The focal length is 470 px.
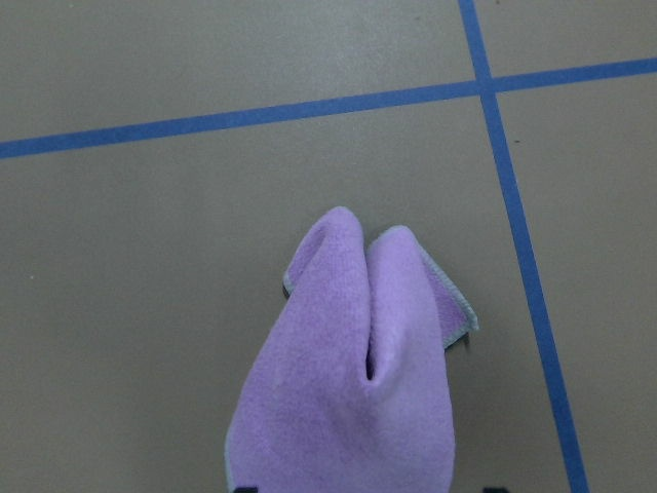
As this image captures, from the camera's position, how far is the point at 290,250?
27.2 cm

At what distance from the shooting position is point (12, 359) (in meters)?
0.255

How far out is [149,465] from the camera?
0.248 meters

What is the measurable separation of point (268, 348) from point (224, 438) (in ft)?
0.222

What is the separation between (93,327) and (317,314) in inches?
5.50

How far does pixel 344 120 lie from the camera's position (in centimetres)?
28.8

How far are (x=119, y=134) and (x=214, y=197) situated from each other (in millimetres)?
68

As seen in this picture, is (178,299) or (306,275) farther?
(178,299)

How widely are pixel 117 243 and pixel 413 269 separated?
0.543 feet

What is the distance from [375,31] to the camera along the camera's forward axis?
0.300 meters

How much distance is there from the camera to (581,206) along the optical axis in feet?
0.934

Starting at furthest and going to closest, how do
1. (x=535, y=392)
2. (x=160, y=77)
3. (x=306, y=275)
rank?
(x=160, y=77), (x=535, y=392), (x=306, y=275)

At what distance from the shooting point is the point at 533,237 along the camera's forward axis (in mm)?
280

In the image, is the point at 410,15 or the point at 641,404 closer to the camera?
the point at 641,404

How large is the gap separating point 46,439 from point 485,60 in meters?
0.333

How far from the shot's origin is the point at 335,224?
24.0 cm

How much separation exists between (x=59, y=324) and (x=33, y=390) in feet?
0.120

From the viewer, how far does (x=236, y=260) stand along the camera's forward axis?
26.9cm

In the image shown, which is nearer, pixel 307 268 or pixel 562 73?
pixel 307 268

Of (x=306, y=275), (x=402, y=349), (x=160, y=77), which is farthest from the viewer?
(x=160, y=77)

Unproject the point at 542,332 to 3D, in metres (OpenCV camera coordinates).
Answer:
(0.121, 0.050, 0.269)

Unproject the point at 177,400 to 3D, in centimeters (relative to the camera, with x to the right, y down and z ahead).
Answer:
(-8.2, 8.3, 25.5)

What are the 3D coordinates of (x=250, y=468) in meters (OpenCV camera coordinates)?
(-0.036, 0.104, 0.220)
